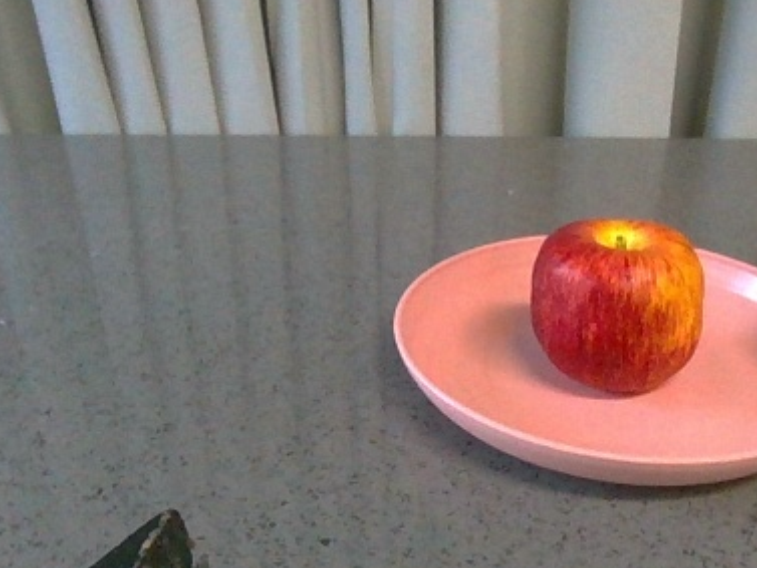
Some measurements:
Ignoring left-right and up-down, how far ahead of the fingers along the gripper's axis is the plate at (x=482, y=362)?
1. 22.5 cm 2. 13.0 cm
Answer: 1
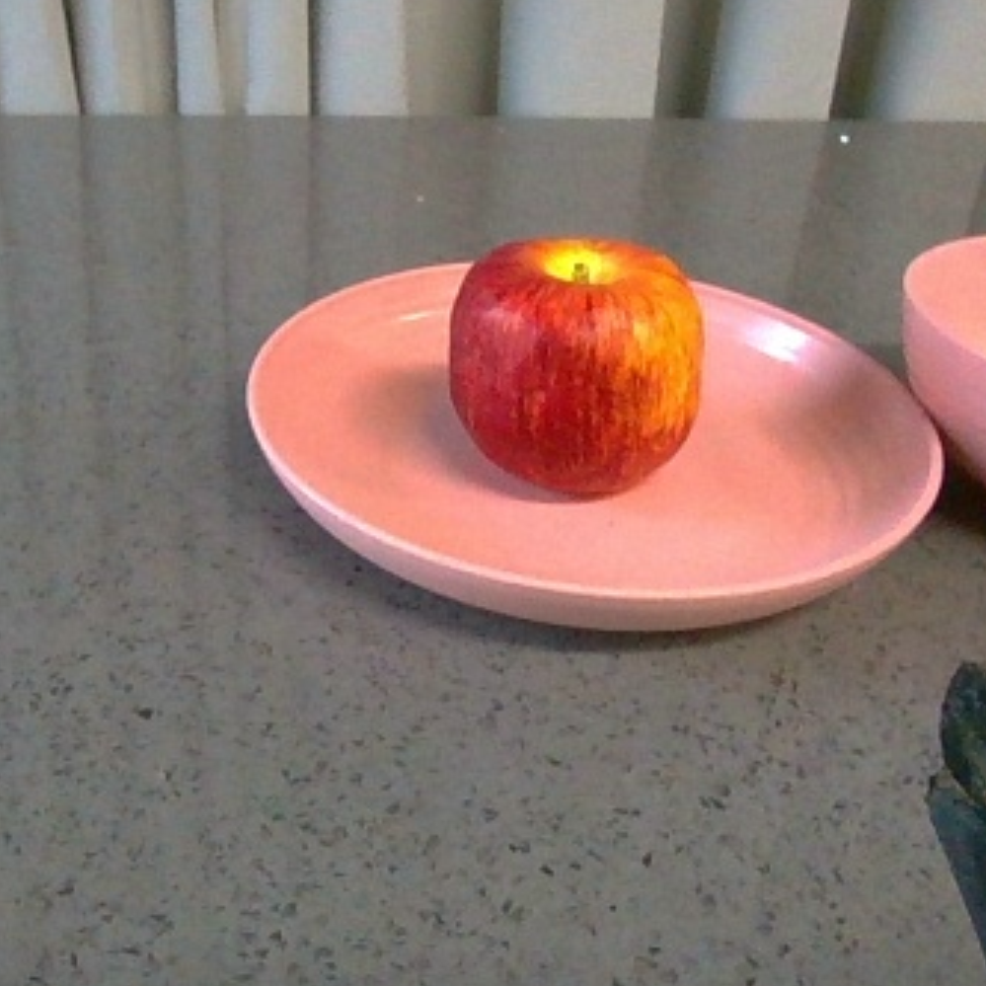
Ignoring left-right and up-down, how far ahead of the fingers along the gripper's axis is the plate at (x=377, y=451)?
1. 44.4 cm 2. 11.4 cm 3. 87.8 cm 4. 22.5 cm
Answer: 4
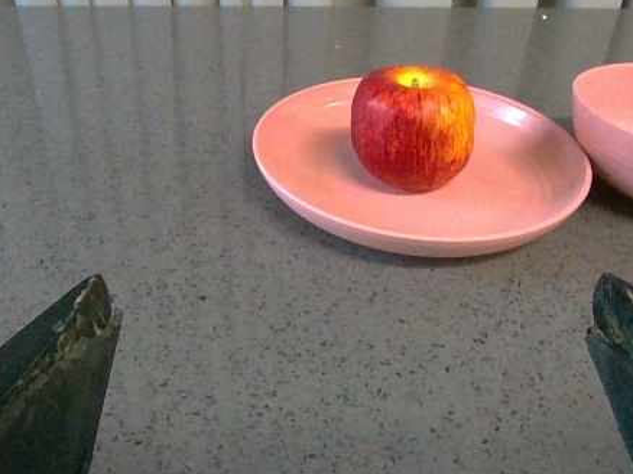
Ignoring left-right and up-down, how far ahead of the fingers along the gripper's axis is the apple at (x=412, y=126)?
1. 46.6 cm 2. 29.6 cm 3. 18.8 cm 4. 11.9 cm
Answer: 3
